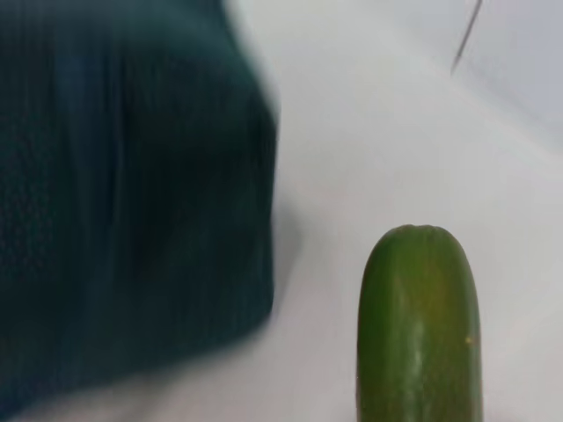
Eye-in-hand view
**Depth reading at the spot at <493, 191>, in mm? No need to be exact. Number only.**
385

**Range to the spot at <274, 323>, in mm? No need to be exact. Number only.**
318

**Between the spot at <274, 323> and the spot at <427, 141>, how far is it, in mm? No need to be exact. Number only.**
189

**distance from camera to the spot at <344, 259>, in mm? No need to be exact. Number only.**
350

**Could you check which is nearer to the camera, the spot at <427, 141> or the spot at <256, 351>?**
spot at <256, 351>

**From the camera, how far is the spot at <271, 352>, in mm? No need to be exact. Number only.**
313

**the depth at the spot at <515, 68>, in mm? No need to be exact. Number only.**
400

